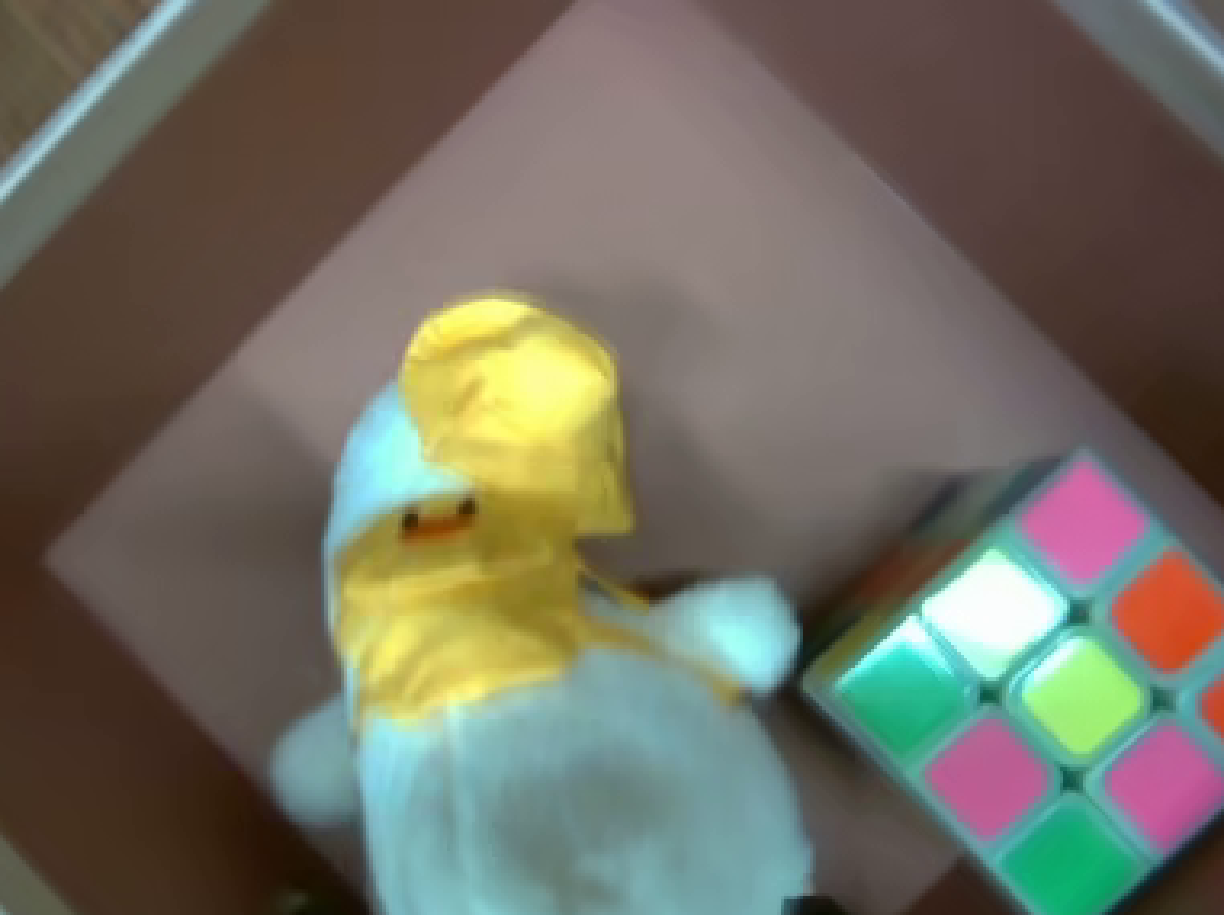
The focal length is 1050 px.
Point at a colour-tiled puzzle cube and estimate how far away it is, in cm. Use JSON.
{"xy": [1064, 688], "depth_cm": 16.2}
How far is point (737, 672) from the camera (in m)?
0.178
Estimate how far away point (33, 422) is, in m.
0.190
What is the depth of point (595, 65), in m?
0.224
